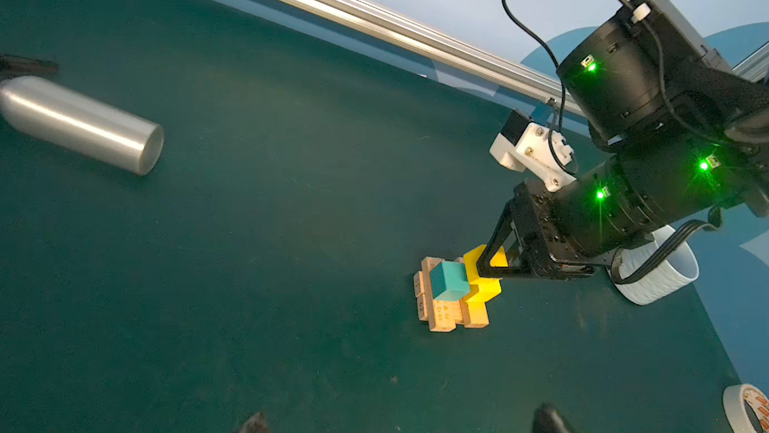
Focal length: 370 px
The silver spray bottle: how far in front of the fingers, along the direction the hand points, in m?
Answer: Approx. 0.244 meters.
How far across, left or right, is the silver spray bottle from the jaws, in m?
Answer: Best guess: 0.262 meters left.
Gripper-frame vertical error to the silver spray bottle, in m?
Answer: Roughly 0.010 meters up.
